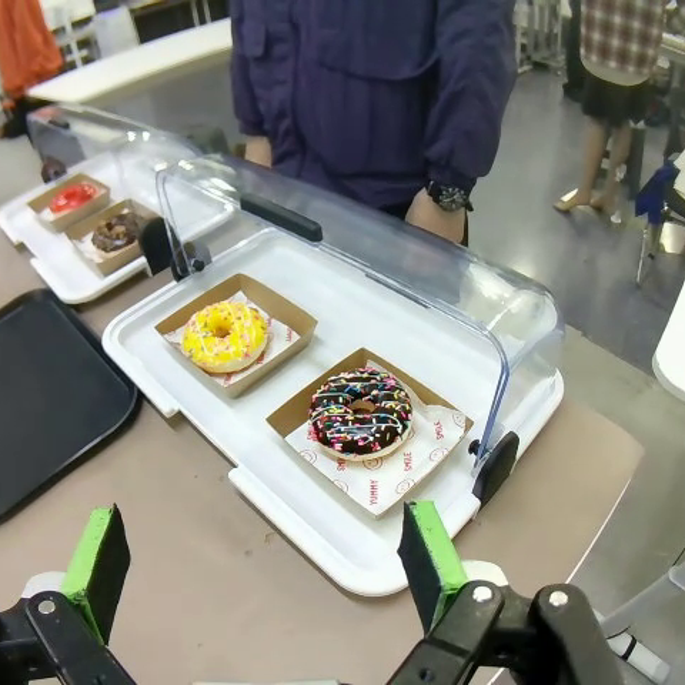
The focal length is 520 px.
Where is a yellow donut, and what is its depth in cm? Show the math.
Position in the image: (224, 341)
Endpoints: (183, 337), (267, 337)
Span in the image = 267 - 183 = 84 px
True span: about 9.4 cm
Distance = focal length * true span / span in the image = 520 * 9.4 / 84 = 58.2 cm
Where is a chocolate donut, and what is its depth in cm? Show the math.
Position in the image: (360, 410)
Endpoints: (314, 430), (409, 398)
Span in the image = sqrt((409 - 314)^2 + (430 - 398)^2) = 100 px
True span: about 9.1 cm
Distance = focal length * true span / span in the image = 520 * 9.1 / 100 = 47.3 cm
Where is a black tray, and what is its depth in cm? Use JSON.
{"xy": [20, 398], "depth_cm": 57.0}
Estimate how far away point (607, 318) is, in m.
1.763
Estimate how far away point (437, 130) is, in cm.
66.4
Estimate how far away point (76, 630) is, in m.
0.087
